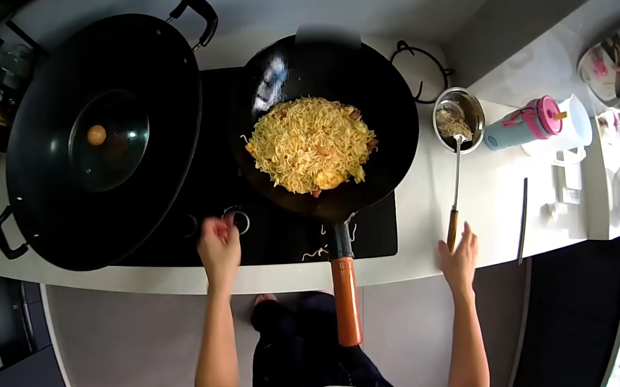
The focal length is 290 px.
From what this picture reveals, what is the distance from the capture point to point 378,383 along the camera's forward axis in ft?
1.68

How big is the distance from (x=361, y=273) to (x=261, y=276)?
0.667ft

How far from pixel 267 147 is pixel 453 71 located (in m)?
0.52

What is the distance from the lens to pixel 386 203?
23.23 inches

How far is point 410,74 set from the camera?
621 mm

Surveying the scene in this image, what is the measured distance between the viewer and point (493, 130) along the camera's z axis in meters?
0.58

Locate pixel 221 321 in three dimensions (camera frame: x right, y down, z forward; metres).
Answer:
(-0.139, 0.202, 0.406)

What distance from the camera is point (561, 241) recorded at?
0.64 m

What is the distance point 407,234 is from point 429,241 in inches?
2.13

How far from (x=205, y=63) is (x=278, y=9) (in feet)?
0.55

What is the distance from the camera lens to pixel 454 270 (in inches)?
19.49

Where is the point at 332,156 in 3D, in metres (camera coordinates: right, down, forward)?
(0.039, -0.063, 0.481)

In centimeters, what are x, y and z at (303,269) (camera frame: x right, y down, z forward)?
(-1.3, 15.2, 55.6)

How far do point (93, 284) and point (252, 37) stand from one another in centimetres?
61.3

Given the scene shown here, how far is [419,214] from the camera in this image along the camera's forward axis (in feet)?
1.95

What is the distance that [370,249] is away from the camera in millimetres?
573

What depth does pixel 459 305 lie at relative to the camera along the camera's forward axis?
44.3 centimetres
